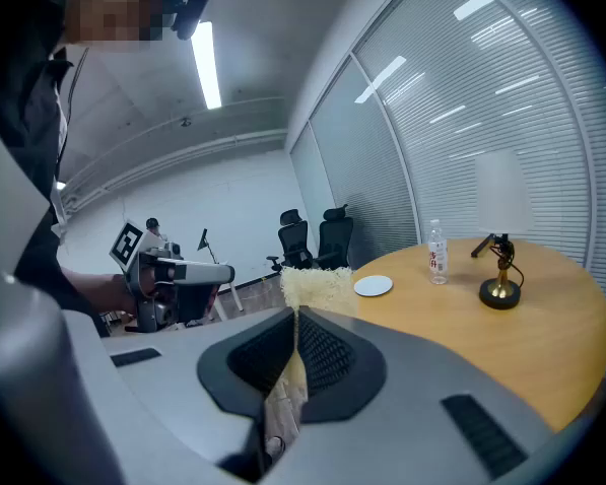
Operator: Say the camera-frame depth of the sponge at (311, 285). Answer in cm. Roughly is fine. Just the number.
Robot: 12
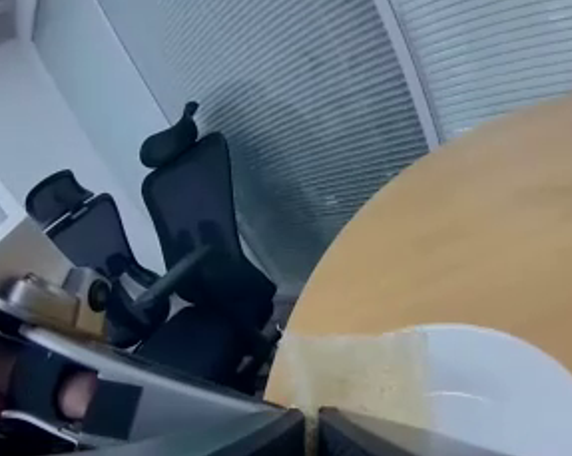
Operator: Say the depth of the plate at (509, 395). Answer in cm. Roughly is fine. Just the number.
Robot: 12
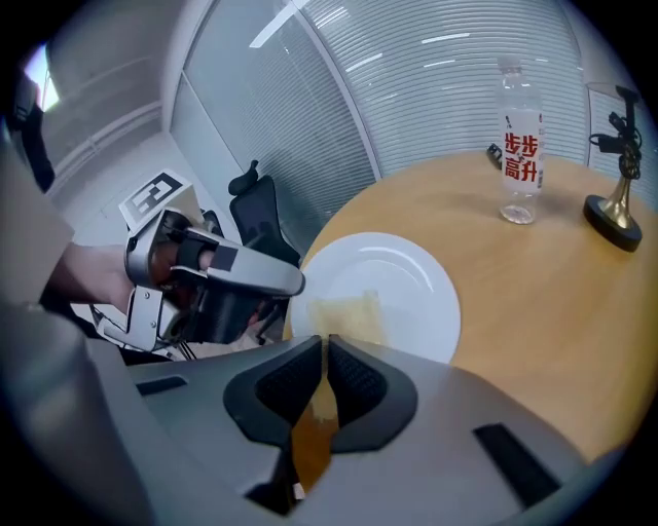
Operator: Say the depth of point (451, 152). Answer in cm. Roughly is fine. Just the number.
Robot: 48
